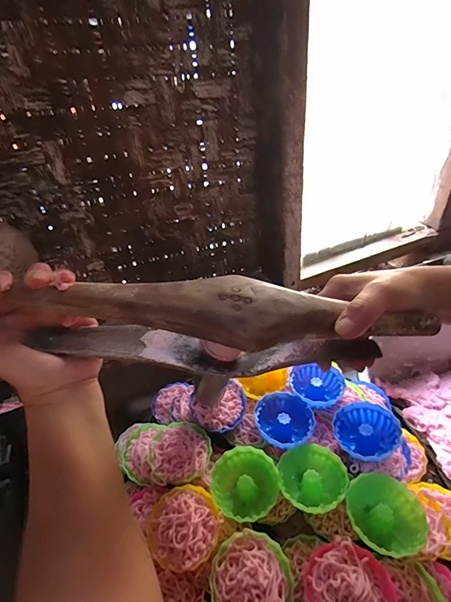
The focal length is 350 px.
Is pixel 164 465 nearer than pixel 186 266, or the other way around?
pixel 164 465

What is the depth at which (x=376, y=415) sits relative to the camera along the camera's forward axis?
36.5 centimetres

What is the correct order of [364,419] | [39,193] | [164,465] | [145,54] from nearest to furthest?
1. [164,465]
2. [364,419]
3. [145,54]
4. [39,193]

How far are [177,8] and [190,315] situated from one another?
48.1 cm

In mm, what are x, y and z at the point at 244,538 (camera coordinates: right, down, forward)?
(15, 189, 281)

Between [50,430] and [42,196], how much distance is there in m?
0.434

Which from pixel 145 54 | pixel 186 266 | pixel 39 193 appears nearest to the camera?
pixel 145 54

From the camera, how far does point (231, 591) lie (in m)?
0.259

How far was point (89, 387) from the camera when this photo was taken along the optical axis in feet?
0.924

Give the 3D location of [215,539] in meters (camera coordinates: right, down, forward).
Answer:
(-0.009, 0.191, 0.281)

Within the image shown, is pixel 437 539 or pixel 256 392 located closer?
pixel 437 539

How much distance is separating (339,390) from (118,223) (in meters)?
0.468

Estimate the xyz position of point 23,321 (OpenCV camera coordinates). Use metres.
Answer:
(-0.163, 0.016, 0.275)

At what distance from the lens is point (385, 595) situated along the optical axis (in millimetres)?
256

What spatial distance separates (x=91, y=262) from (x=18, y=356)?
1.379ft

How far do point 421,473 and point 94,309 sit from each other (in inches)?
14.02

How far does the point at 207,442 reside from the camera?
0.355 metres

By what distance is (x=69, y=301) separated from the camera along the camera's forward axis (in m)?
0.244

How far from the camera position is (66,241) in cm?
59.8

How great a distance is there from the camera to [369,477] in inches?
12.55

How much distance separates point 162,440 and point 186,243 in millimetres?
435

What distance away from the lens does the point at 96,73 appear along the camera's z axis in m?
0.481

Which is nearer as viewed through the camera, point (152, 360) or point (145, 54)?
point (152, 360)
